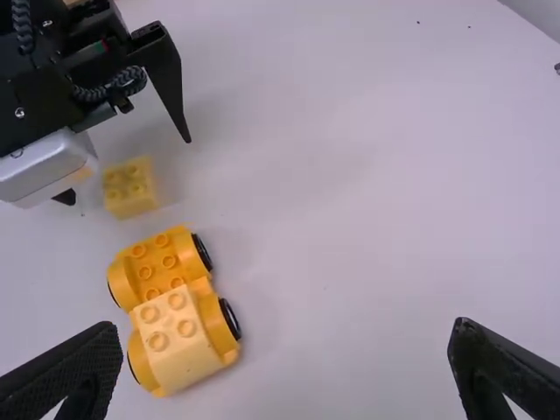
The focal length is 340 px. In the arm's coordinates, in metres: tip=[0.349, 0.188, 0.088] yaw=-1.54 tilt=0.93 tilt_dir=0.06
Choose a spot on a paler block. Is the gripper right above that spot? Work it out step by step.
Paler block: pixel (176, 336)
Spot straight below the gripper: (292, 368)
Gap right in the image ≈ -0.060 m
Gap up in the image ≈ 0.013 m
Image right, in the arm's axes = (cos(yaw), sin(yaw)) = (cos(-1.54), sin(-1.54)) = (0.031, -1.000)
Image up, in the arm's axes = (-sin(yaw), cos(yaw)) = (1.000, 0.031)
Move = gap right * image right + gap up * image up = -0.060 * (0.031, -1.000) + 0.013 * (1.000, 0.031) = (0.011, 0.060) m
New position = tip + move = (0.349, 0.188) + (0.011, 0.060) = (0.360, 0.248) m
Distance to move = sqrt(0.011^2 + 0.060^2) = 0.061 m
Lined up (within 0.02 m)? 0.061 >= 0.02, so no
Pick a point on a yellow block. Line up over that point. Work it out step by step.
Yellow block: pixel (132, 187)
Spot straight below the gripper: (292, 368)
Gap right in the image ≈ -0.112 m
Gap up in the image ≈ 0.118 m
Image right, in the arm's axes = (cos(yaw), sin(yaw)) = (cos(-1.54), sin(-1.54)) = (0.031, -1.000)
Image up, in the arm's axes = (-sin(yaw), cos(yaw)) = (1.000, 0.031)
Move = gap right * image right + gap up * image up = -0.112 * (0.031, -1.000) + 0.118 * (1.000, 0.031) = (0.115, 0.116) m
New position = tip + move = (0.349, 0.188) + (0.115, 0.116) = (0.464, 0.304) m
Distance to move = sqrt(0.115^2 + 0.116^2) = 0.163 m
Lined up already (within 0.02 m)? 0.163 >= 0.02, so no
